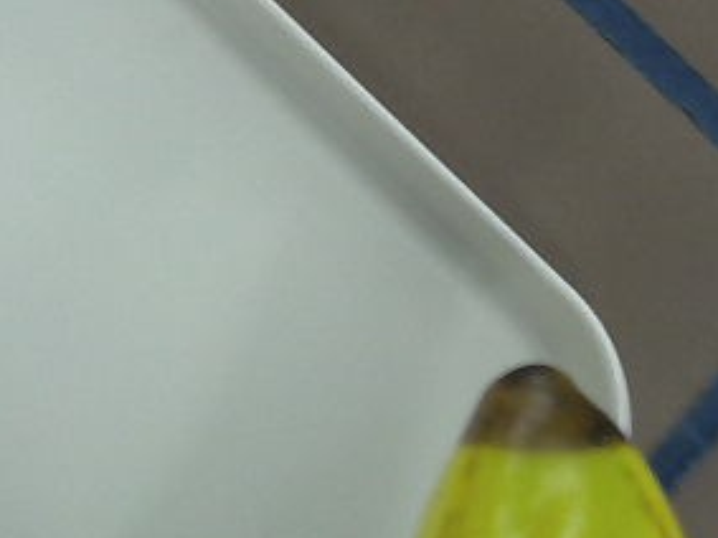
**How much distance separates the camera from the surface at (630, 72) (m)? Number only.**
0.266

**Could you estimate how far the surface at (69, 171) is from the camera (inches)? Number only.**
10.3

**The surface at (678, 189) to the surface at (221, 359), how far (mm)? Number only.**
109

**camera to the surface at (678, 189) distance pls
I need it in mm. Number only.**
264

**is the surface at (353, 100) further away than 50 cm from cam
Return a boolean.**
False

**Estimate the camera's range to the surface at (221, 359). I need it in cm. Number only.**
25.9

